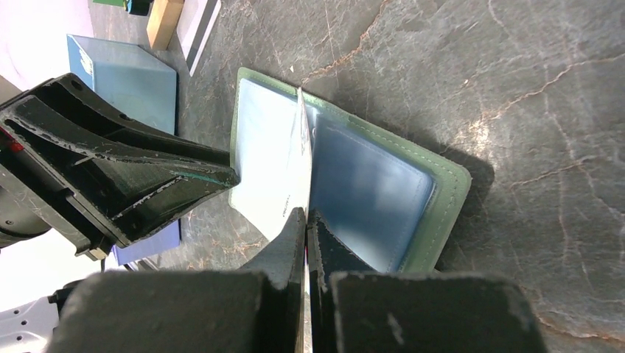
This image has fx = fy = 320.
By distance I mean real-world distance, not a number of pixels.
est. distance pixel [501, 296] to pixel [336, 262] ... 53 millimeters.
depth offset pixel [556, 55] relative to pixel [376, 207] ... -35 millimeters.
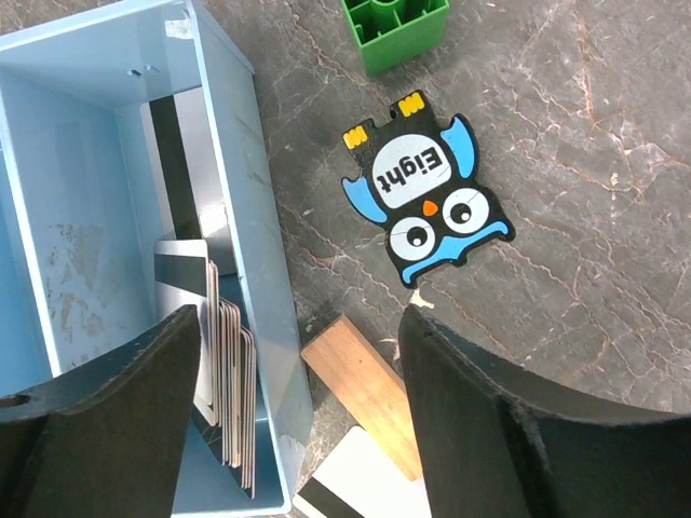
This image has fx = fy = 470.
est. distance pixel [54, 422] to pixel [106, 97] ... 169 millimeters.
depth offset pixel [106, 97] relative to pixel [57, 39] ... 49 millimeters.
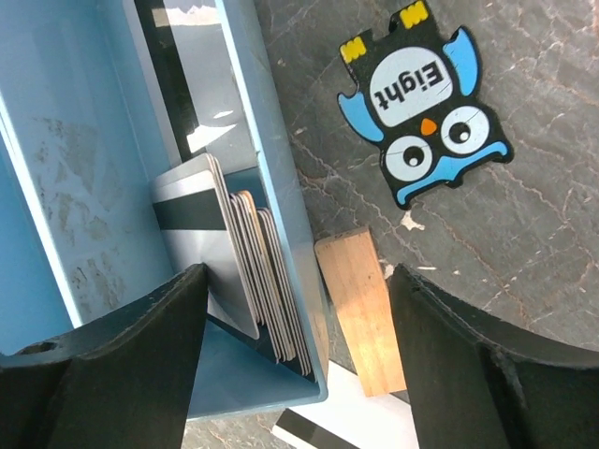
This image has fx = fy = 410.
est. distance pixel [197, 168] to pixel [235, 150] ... 47 millimeters.
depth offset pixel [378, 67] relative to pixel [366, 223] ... -30 millimeters.
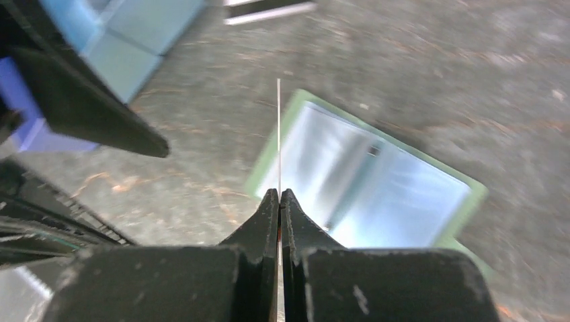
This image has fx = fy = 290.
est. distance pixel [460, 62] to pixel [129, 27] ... 269 millimeters.
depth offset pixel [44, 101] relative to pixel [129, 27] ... -86 millimeters.
